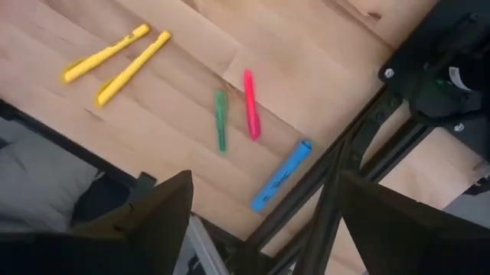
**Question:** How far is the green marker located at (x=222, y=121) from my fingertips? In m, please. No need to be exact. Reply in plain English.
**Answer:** From the end effector fingertips to the green marker located at (x=222, y=121) it is 0.22 meters.

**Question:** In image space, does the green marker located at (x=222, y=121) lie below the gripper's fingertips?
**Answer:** No.

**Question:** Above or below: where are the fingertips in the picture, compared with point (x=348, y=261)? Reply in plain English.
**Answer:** In the picture, the fingertips are above point (x=348, y=261).

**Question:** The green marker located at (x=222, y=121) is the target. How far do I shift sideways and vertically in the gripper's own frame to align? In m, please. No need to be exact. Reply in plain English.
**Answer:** To line the gripper up with the green marker located at (x=222, y=121) in its own frame, it should move 0.04 meters left and 0.03 meters down.

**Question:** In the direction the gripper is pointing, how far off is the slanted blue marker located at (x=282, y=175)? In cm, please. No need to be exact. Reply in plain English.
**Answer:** Along the tool axis, the slanted blue marker located at (x=282, y=175) sits beyond the tool tip by 19 centimeters.

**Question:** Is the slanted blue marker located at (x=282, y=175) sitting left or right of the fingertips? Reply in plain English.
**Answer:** For alignment with the slanted blue marker located at (x=282, y=175), the direction of travel is right.

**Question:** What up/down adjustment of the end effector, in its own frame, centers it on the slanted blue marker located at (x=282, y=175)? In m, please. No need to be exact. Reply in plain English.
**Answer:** The up/down offset of the slanted blue marker located at (x=282, y=175) from the tool axis, in the gripper frame, is 0.10 meters down.

